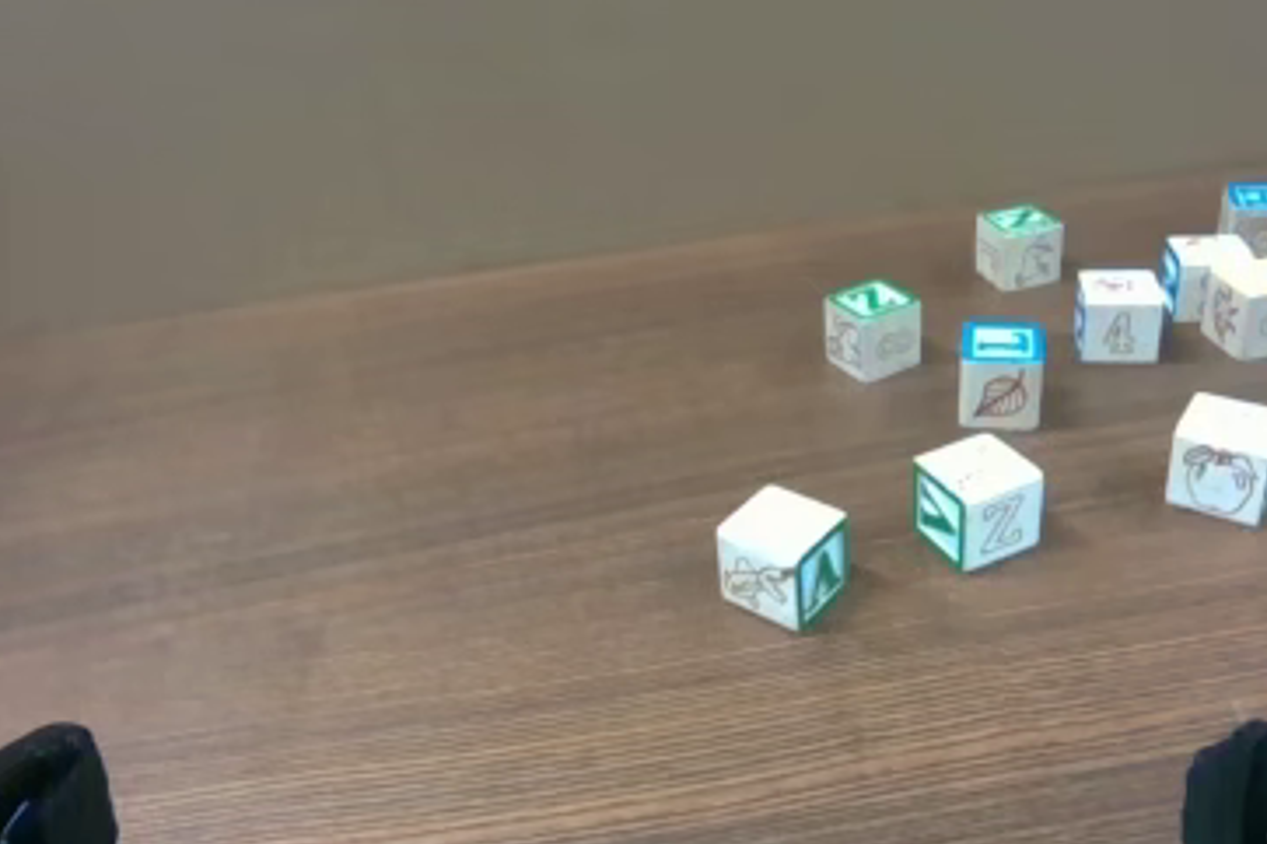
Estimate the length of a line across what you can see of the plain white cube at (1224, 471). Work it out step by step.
Real size ≈ 3.9 cm
Edge pixels: (1215, 515), (1239, 402)
Size in pixels = √((1239 − 1215)² + (515 − 402)²) = 116 px
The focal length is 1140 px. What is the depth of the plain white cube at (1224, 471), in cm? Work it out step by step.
Distance from the camera = focal length × real size ÷ size in pixels = 1140 × 3.9 ÷ 116 = 38.3 cm
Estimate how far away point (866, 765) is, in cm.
30.6
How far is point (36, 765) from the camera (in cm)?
8.5
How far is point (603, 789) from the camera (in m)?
0.308
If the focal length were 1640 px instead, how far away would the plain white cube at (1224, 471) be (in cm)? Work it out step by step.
Distance from the camera = focal length × real size ÷ size in pixels = 1640 × 3.9 ÷ 116 = 55.1 cm
